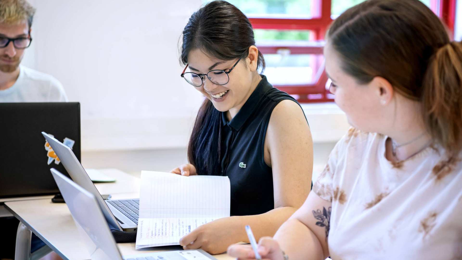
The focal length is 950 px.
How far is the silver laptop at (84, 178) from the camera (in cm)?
231.4
